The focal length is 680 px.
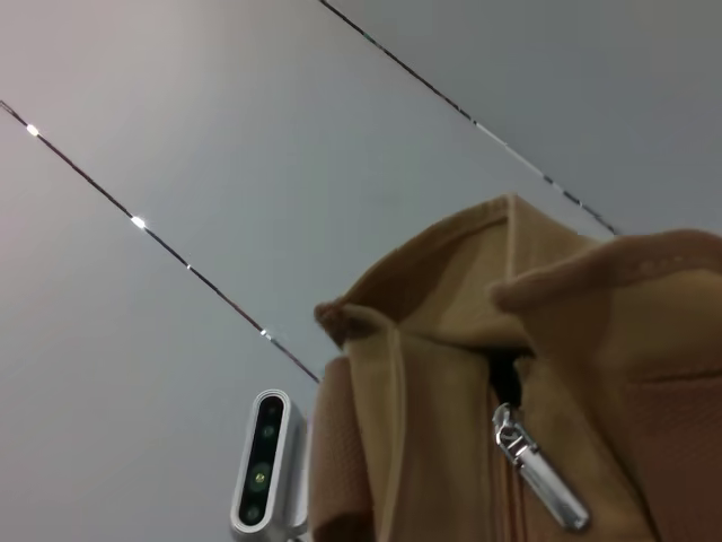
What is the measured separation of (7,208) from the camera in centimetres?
83.2

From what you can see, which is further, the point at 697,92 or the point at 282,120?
the point at 282,120

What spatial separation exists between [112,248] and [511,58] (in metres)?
0.539

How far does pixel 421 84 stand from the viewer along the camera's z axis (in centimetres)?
95.0

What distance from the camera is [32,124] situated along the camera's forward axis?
0.861m

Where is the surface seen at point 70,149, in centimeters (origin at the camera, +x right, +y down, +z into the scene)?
(-37.3, -15.4, 86.4)

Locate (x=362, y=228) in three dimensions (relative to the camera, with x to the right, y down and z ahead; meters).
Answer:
(-0.008, -0.057, 0.885)

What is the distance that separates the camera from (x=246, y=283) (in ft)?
2.773

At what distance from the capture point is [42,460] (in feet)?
2.484

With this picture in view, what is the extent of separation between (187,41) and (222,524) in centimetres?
61.7

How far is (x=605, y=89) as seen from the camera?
2.593ft

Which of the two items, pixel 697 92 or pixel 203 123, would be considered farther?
pixel 203 123

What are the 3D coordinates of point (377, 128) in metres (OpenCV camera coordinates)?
(0.012, -0.196, 0.928)

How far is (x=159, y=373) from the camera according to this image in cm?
80.0

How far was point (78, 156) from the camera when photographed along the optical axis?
86.3 centimetres

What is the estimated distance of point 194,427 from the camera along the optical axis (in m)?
0.787

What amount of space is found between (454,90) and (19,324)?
2.028ft

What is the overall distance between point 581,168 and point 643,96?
0.139 metres

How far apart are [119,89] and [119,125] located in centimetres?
5.1

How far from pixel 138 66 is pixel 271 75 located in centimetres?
17.2
